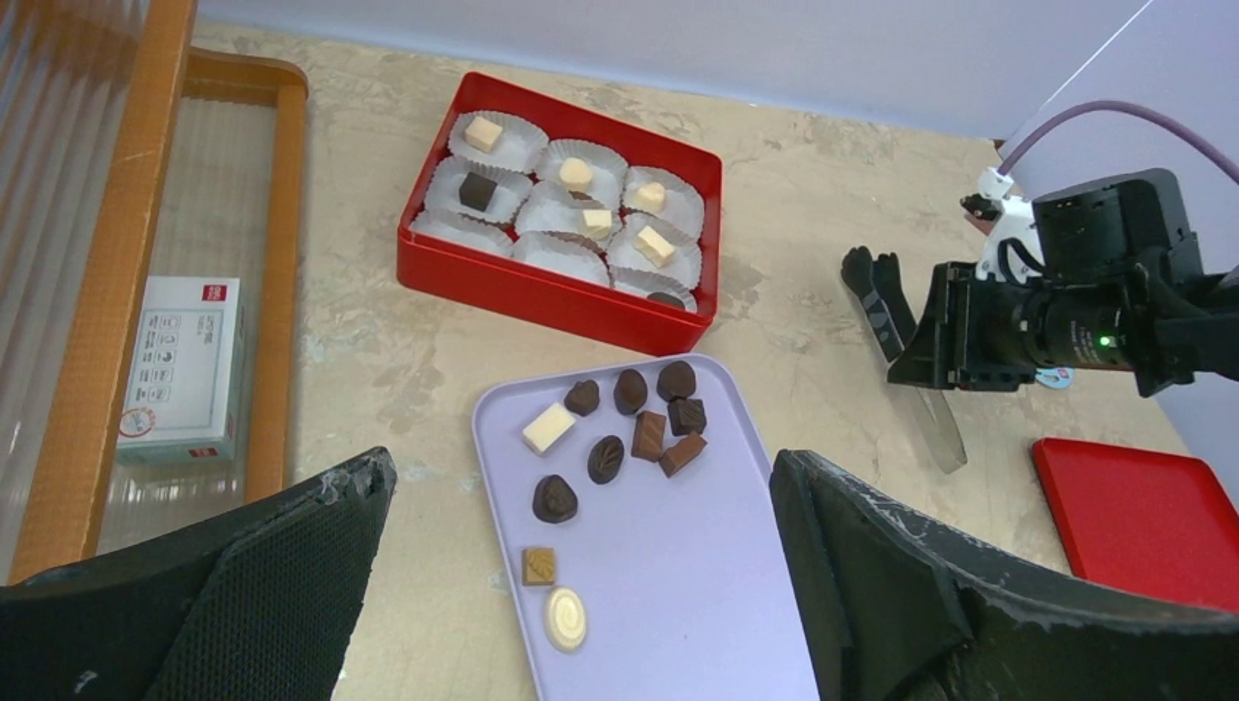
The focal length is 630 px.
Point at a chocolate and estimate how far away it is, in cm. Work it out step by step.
Position in the image: (553, 492)
Edges: (555, 475), (555, 523)
Size in the image = 523 - 475 = 48 px
Actual size ≈ 3.2 cm
Distance from the camera = focal length · actual size / size in the image = 630 · 3.2 / 48 = 42.0 cm
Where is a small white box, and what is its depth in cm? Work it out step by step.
Position in the image: (183, 393)
Edges: (174, 462), (192, 277)
Size in the image = √((192 - 174)² + (462 - 277)²) = 186 px
Actual size ≈ 11.3 cm
Distance from the camera = focal length · actual size / size in the image = 630 · 11.3 / 186 = 38.3 cm
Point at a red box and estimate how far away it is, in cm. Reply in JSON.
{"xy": [479, 278], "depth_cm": 47.0}
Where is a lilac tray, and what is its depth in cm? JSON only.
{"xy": [668, 551], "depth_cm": 44.4}
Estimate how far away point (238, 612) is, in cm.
8.8
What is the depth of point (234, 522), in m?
0.10
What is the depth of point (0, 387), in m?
0.35
